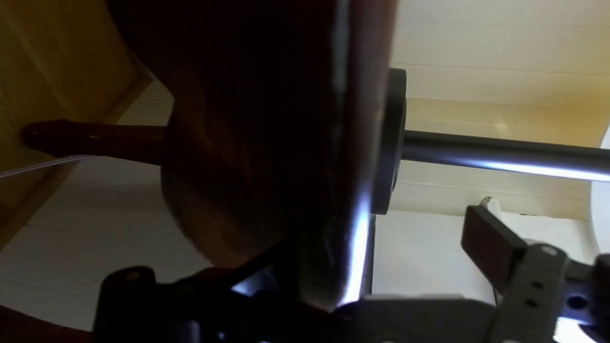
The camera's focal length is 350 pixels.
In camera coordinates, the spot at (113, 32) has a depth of 621 millimeters.
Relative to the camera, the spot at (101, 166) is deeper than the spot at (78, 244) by 84 millimeters.
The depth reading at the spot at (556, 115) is 655 millimeters.
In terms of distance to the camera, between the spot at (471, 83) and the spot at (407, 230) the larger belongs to the spot at (471, 83).
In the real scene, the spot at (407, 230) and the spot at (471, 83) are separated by 340 millimeters, point to point.
